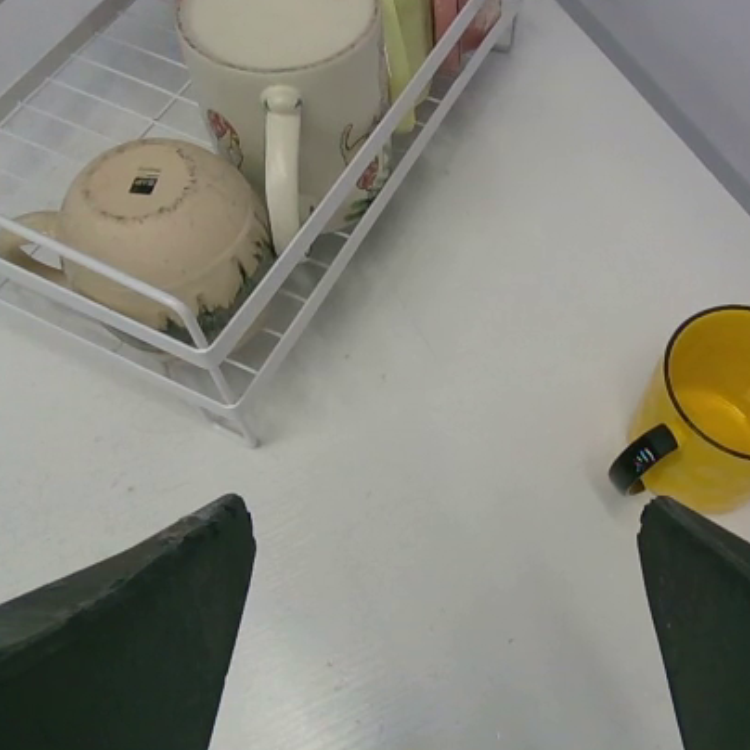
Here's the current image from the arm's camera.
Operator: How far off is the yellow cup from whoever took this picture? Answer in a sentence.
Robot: The distance from the camera to the yellow cup is 42.5 centimetres.
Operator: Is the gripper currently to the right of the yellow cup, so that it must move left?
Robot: nope
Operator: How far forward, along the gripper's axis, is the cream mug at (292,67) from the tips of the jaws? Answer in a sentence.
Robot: Along the tool axis, the cream mug at (292,67) sits beyond the tool tip by 26.4 centimetres.
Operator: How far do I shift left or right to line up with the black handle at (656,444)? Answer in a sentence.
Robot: Centering the tool tip on the black handle at (656,444) calls for a sideways translation of 9.9 centimetres right.
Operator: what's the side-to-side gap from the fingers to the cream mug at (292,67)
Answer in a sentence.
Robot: The lateral offset of the cream mug at (292,67) from the gripper fingertips is 7.5 centimetres left.
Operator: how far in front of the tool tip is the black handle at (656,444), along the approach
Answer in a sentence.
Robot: Along where the gripper points, the separation between its tips and the black handle at (656,444) is 13.4 centimetres.
